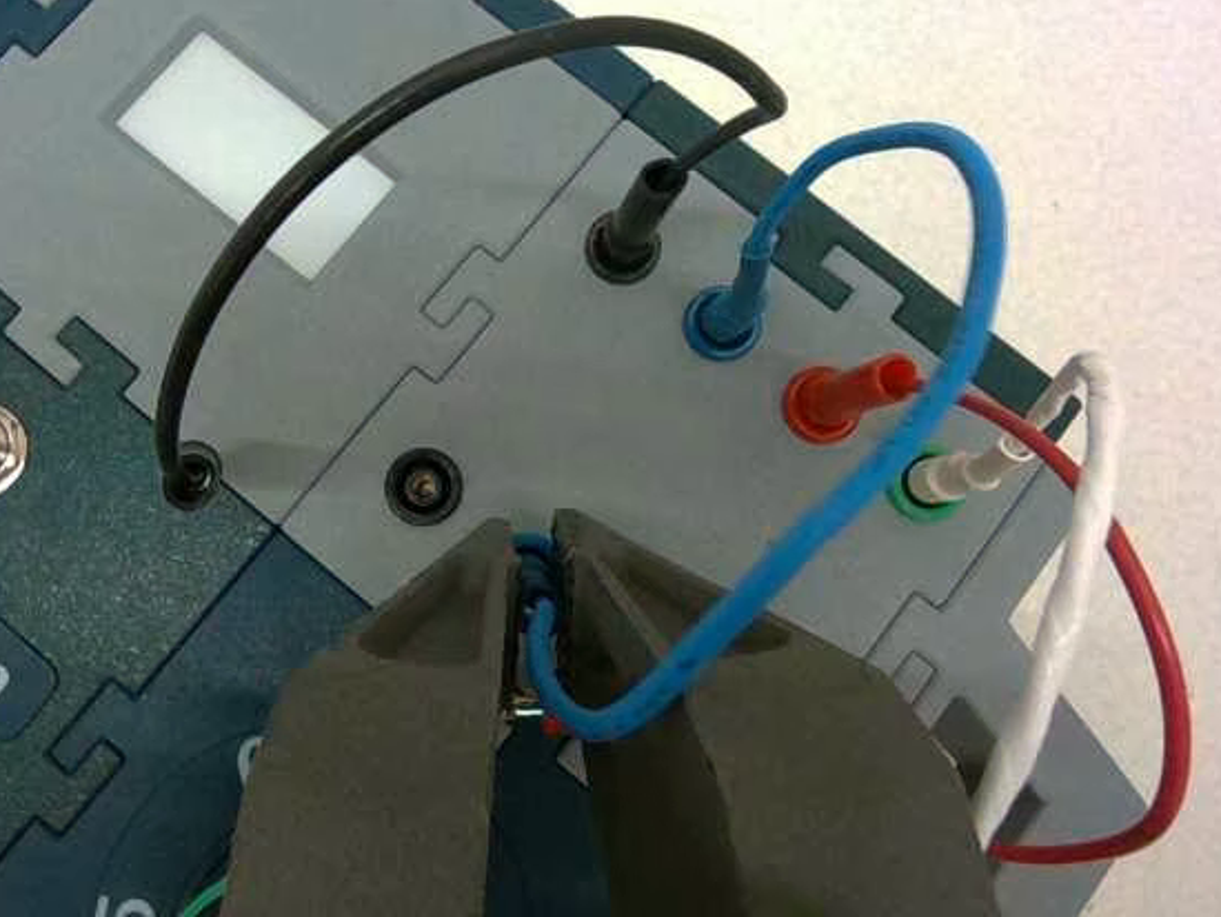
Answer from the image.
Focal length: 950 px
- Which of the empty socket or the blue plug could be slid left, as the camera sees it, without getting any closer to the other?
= the empty socket
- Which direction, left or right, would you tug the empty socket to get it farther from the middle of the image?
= left
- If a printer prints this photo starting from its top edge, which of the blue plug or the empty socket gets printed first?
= the blue plug
